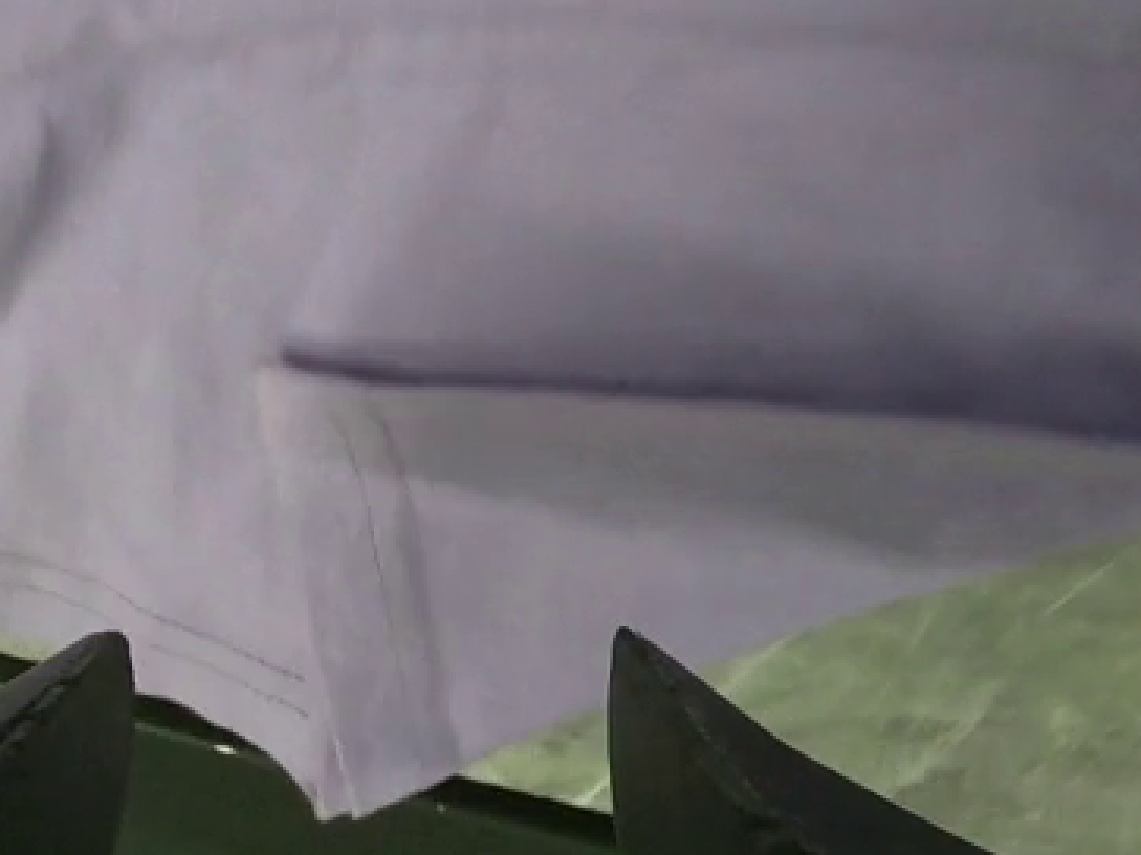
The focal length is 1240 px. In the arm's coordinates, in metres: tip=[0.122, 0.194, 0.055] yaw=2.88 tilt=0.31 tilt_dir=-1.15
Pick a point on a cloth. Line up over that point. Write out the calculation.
Cloth: pixel (715, 205)
Going straight down, the gripper lands at: (440, 449)
Gap right in the image ≈ 0.036 m
Gap up in the image ≈ 0.041 m
Image right, in the arm's axes = (cos(yaw), sin(yaw)) = (cos(2.88), sin(2.88)) = (-0.966, 0.259)
Image up, in the arm's axes = (-sin(yaw), cos(yaw)) = (-0.259, -0.966)
Move = gap right * image right + gap up * image up = 0.036 * (-0.966, 0.259) + 0.041 * (-0.259, -0.966) = (-0.045, -0.030) m
Target = tip + move = (0.122, 0.194) + (-0.045, -0.030) = (0.077, 0.164) m
Distance to move = sqrt((-0.045)^2 + (-0.030)^2) = 0.054 m
Lined up before the move (within 0.02 m)? 0.054 >= 0.02, so no
